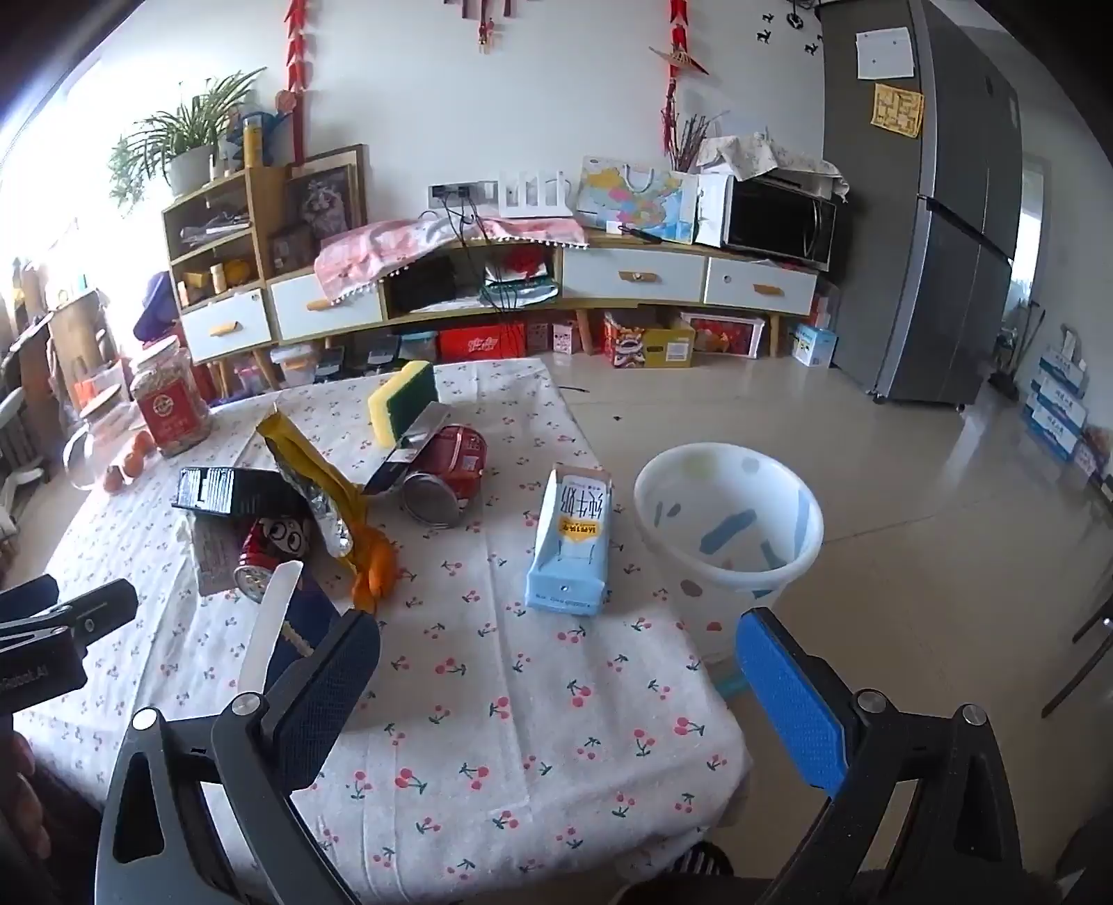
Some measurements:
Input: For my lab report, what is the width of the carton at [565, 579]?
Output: 4.6 cm
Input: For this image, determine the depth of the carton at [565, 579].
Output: 25.2 cm
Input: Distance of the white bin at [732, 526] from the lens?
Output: 49.5 cm
